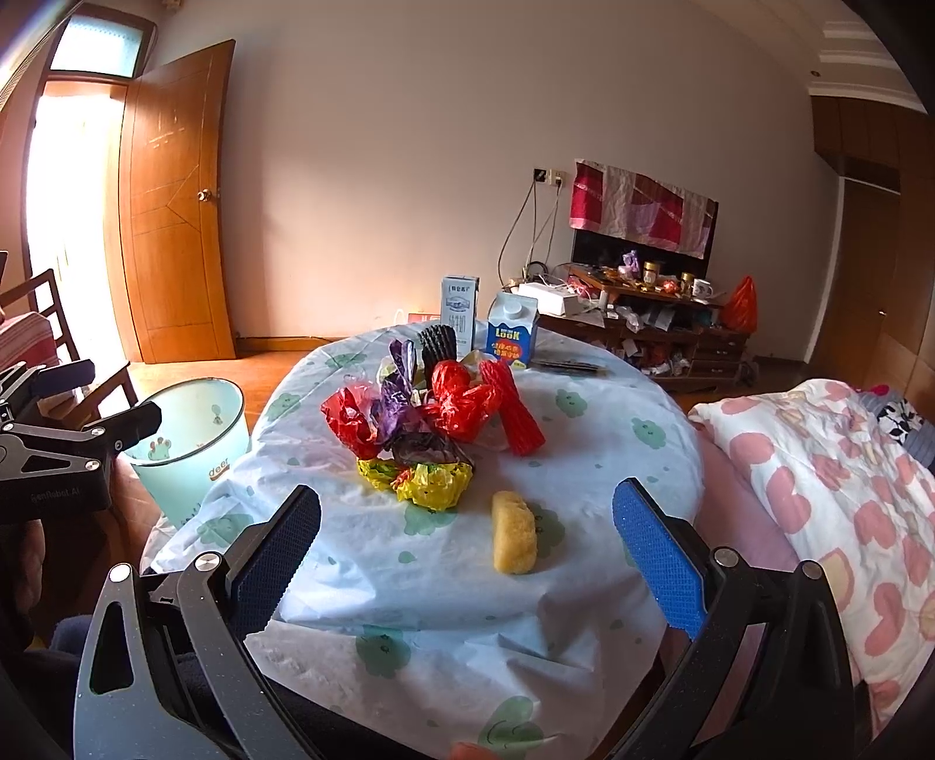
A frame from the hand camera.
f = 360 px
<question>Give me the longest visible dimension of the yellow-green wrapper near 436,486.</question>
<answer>I'd put the yellow-green wrapper near 436,486 at 2.3 inches.</answer>
